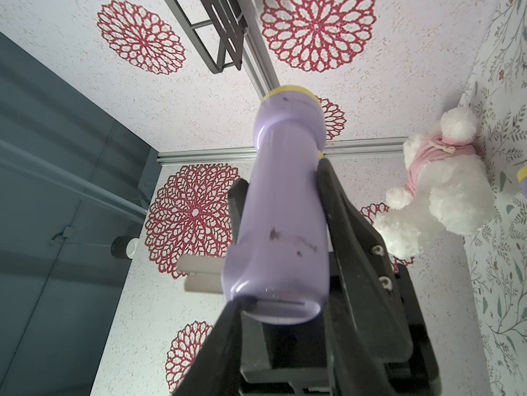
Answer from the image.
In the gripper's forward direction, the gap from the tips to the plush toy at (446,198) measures 9 in.
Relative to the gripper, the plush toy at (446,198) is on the right.
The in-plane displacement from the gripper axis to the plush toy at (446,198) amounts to 8 in to the right and 4 in down.
